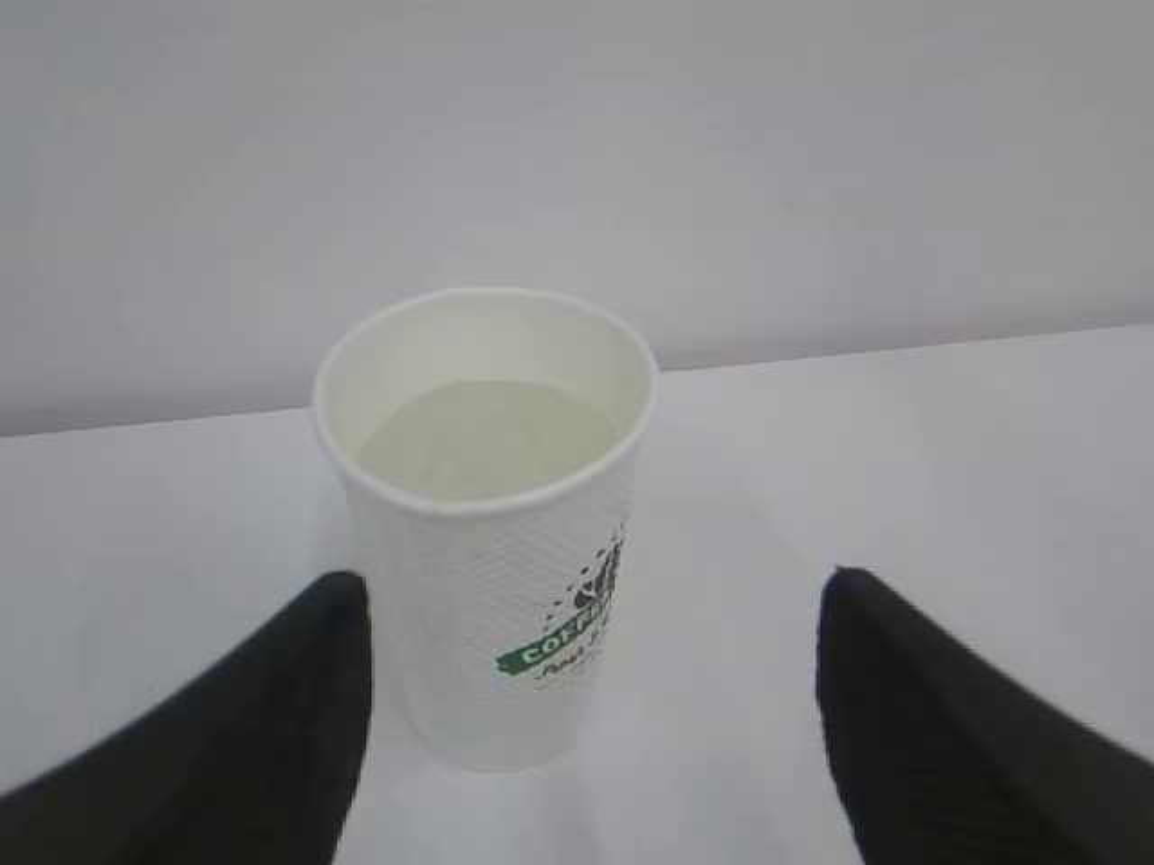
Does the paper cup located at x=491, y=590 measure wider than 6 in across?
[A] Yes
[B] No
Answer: [B] No
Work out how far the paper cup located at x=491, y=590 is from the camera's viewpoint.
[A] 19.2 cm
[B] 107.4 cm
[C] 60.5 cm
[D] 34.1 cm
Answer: [A] 19.2 cm
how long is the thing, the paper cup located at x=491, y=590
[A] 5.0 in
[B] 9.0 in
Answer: [A] 5.0 in
